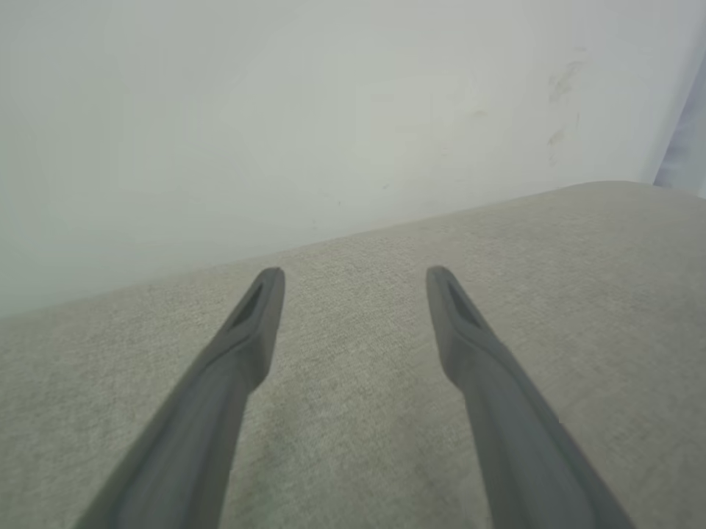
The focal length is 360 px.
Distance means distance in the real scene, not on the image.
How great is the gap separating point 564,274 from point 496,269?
1.74 inches

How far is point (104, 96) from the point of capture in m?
0.316

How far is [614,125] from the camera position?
2.229 ft

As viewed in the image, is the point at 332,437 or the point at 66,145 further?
the point at 66,145

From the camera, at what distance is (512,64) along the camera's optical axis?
507 mm

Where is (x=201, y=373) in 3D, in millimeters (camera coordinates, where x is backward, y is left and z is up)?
(-70, 29, -21)

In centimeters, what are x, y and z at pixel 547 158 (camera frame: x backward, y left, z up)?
(-63.4, -35.2, 19.3)

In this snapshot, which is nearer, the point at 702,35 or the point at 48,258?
the point at 48,258

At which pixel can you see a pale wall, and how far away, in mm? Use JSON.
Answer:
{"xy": [268, 110], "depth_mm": 384}

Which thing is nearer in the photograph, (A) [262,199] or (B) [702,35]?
(A) [262,199]

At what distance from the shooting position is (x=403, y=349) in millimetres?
177

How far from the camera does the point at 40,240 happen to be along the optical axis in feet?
1.122

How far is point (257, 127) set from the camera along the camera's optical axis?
0.387m

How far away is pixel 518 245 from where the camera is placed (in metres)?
0.277

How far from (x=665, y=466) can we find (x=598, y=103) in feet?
2.340

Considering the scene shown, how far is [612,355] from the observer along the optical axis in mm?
170

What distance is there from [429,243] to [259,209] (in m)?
0.227
